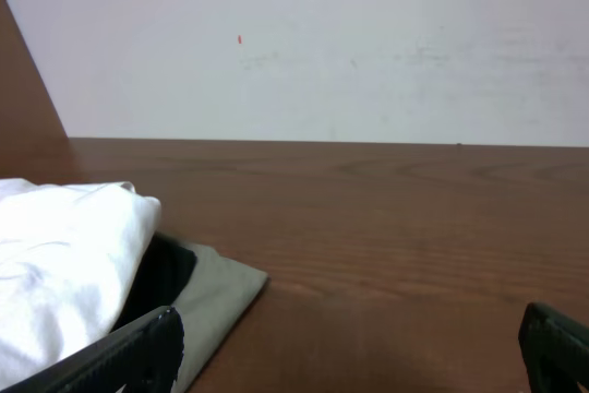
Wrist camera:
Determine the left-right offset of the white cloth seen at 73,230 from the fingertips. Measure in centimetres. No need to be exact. left 18 centimetres
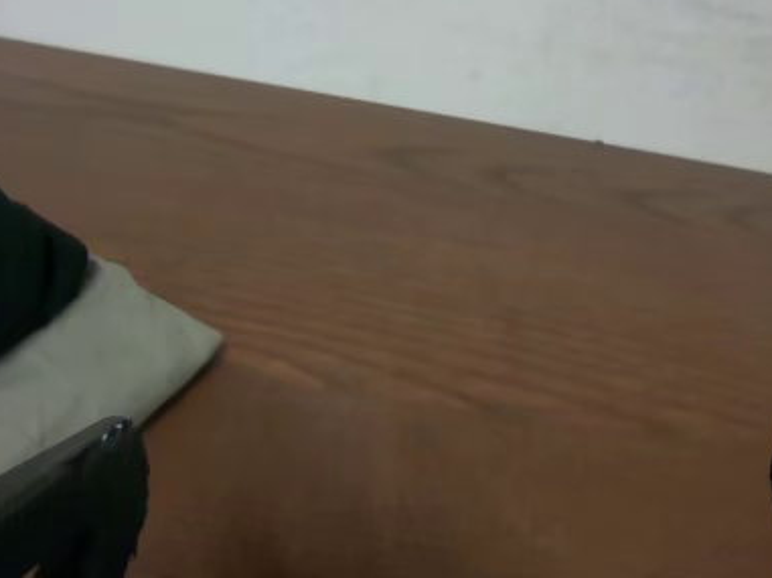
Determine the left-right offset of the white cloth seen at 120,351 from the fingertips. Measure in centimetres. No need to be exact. left 13 centimetres
